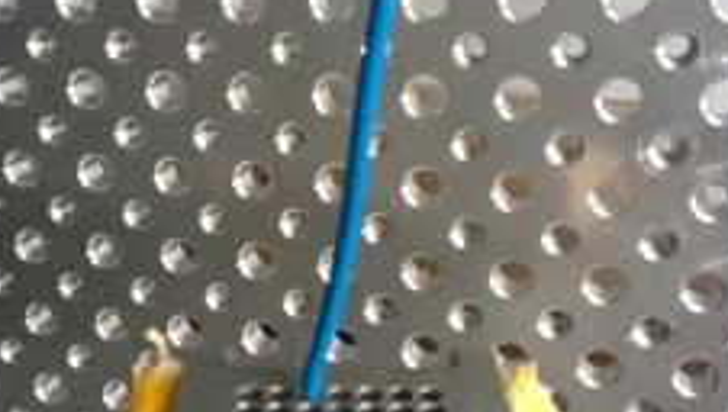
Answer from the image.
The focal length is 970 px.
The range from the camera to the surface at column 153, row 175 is 0.230 m.
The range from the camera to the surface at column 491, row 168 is 0.212 m.
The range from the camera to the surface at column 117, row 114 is 0.228 m.
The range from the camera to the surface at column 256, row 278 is 0.232 m.
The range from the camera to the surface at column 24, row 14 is 0.226 m.
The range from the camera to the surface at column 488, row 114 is 0.209 m.
